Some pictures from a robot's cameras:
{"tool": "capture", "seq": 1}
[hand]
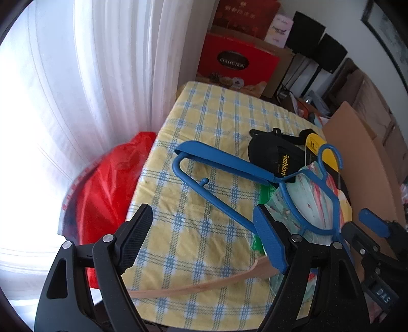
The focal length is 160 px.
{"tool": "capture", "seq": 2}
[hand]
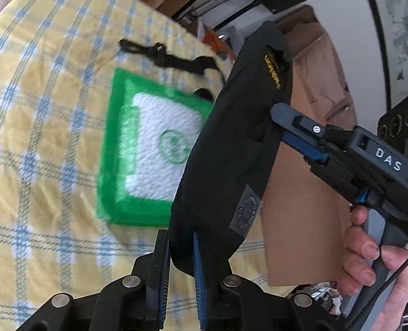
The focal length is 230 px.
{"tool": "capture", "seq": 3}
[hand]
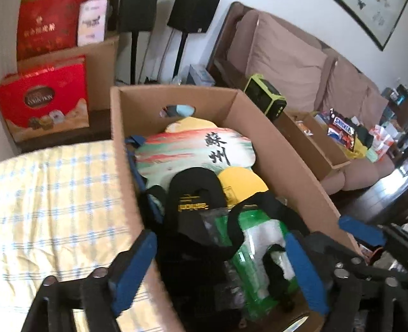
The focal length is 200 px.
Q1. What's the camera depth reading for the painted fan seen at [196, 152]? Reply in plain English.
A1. Around 0.316 metres.

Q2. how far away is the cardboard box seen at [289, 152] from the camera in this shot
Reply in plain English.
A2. It's roughly 0.277 metres from the lens.

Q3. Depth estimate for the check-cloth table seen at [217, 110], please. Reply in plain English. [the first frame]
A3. Close to 0.260 metres.

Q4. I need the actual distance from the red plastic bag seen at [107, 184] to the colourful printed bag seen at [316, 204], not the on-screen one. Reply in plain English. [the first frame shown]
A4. Approximately 0.344 metres.

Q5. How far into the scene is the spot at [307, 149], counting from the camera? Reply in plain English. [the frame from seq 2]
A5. Looks like 0.186 metres.

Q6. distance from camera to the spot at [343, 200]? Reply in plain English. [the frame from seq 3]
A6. 1.393 metres, roughly.

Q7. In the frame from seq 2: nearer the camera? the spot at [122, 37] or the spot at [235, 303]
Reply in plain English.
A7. The spot at [235, 303] is in front.

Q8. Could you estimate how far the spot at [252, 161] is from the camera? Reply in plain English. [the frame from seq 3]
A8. I'd estimate 0.317 metres.

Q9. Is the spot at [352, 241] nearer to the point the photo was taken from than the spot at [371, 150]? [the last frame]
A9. Yep

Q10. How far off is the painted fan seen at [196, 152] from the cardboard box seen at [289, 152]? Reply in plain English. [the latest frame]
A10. Around 0.144 metres.

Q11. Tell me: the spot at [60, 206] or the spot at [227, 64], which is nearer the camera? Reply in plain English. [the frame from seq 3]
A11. Closer: the spot at [60, 206]

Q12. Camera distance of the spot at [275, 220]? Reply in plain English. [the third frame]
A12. It's about 0.250 metres away.

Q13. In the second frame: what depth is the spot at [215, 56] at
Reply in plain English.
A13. 0.378 metres or so.

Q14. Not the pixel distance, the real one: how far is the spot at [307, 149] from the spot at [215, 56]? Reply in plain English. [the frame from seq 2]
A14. Just about 0.271 metres.

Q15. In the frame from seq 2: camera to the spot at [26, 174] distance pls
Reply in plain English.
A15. Looks like 0.112 metres.

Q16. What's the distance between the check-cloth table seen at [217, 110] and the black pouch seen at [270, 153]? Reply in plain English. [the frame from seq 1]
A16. Approximately 0.125 metres.

